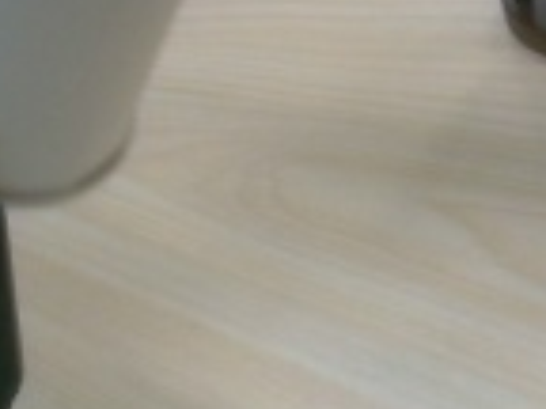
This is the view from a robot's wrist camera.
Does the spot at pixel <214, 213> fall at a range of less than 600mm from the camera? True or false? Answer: True.
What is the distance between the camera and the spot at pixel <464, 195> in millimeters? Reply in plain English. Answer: The depth of the spot at pixel <464, 195> is 256mm.
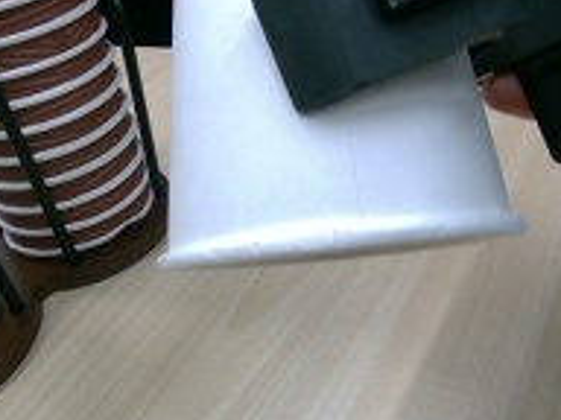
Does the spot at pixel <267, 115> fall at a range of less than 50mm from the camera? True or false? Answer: False.
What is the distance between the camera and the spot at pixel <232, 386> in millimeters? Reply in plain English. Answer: The depth of the spot at pixel <232, 386> is 256mm.
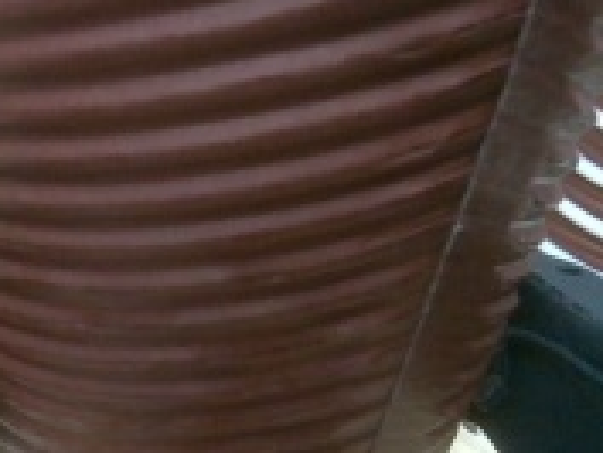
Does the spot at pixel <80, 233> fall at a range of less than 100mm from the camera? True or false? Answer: True.
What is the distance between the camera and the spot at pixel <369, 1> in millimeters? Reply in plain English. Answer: The depth of the spot at pixel <369, 1> is 50mm.
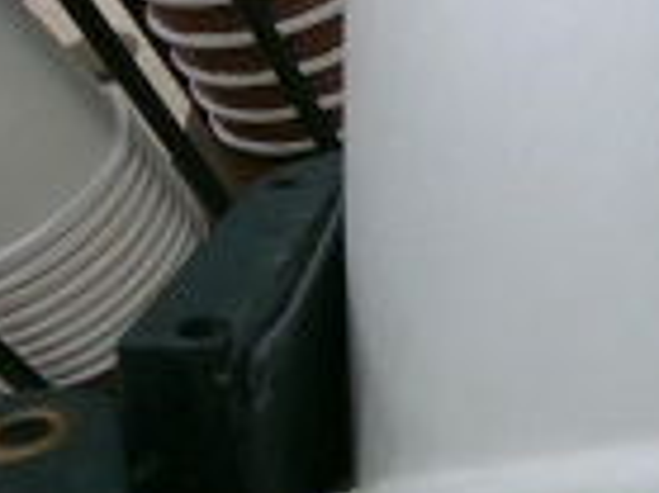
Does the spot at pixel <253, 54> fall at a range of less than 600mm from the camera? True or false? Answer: True.
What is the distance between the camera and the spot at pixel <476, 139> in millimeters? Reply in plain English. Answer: The depth of the spot at pixel <476, 139> is 70mm.
